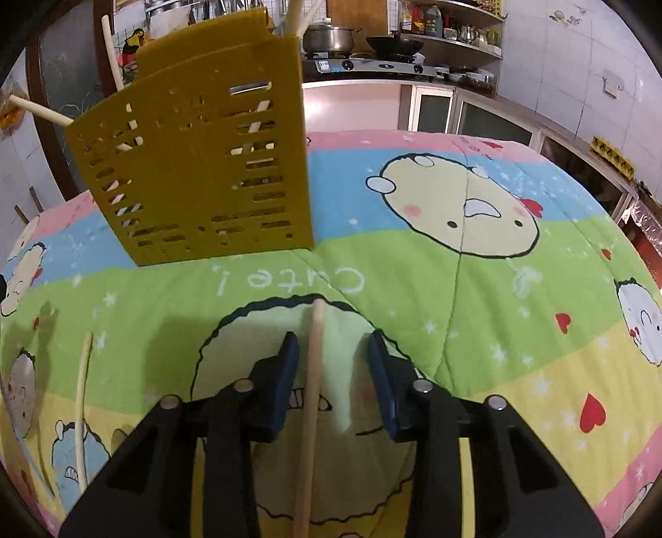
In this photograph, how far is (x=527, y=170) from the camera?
0.771ft

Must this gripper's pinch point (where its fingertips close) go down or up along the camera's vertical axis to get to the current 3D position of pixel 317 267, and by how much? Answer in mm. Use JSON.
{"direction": "up", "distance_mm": 39}

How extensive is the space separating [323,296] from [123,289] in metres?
0.154

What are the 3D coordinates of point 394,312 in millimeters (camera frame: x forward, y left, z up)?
(130, -33, -21)

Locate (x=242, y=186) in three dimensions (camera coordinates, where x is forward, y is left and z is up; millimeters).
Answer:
(131, 50, 47)

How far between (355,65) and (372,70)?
0.291ft

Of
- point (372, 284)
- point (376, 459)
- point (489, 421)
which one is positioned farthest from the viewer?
point (372, 284)

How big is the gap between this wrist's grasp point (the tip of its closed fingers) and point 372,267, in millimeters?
51

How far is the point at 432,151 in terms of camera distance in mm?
246

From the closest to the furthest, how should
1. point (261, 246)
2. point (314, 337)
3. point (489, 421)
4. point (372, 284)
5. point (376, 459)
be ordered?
point (489, 421) → point (376, 459) → point (314, 337) → point (372, 284) → point (261, 246)

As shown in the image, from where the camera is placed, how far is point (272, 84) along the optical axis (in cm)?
9.0

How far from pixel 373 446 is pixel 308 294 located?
86 millimetres

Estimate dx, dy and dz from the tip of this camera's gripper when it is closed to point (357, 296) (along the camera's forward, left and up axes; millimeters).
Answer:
(9, -13, 23)

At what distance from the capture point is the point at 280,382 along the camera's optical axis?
0.083 metres

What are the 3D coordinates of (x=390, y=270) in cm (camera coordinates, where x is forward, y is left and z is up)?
(14.9, -3.5, 0.0)

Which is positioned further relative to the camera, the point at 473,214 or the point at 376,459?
the point at 473,214

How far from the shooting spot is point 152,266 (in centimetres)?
16.2

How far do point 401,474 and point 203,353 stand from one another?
0.110m

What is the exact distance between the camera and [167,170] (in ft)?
0.371

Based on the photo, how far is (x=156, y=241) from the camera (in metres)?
0.149

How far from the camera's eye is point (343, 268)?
0.152 metres

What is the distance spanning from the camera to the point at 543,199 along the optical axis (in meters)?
0.195

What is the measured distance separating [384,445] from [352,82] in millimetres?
1127

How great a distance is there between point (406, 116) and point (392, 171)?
116.2 centimetres

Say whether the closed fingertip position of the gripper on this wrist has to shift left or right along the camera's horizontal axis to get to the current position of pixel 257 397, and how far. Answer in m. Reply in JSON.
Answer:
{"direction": "left", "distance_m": 0.026}

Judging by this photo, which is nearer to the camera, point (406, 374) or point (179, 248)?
point (406, 374)

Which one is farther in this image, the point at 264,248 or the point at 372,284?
the point at 264,248
